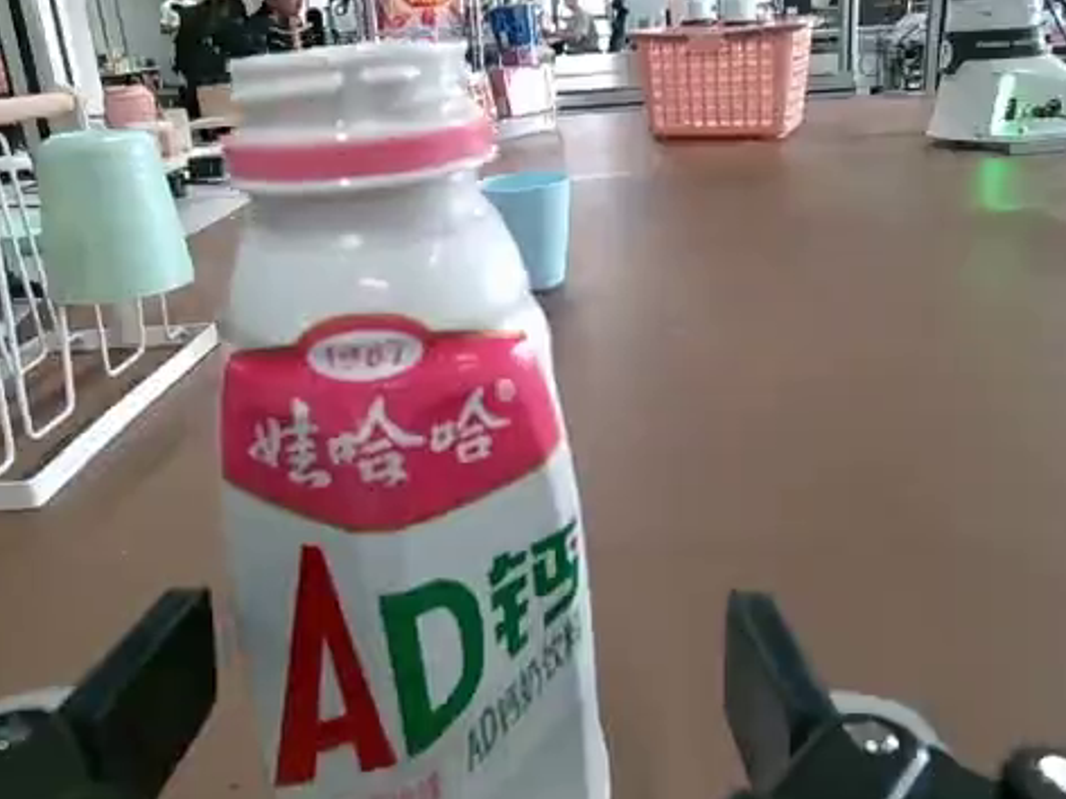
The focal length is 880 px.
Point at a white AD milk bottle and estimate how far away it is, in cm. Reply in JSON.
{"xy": [412, 486], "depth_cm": 11.2}
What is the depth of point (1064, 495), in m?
0.356
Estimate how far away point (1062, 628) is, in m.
0.282
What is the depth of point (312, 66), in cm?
11.1
